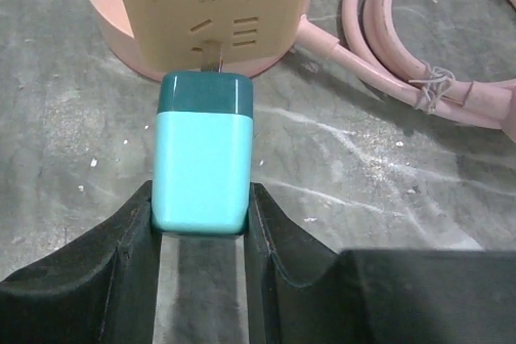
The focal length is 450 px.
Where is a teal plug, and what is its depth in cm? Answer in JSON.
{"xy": [205, 98], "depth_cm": 12.2}
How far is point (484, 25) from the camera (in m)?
0.206
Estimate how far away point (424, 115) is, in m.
0.189
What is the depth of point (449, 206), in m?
0.174
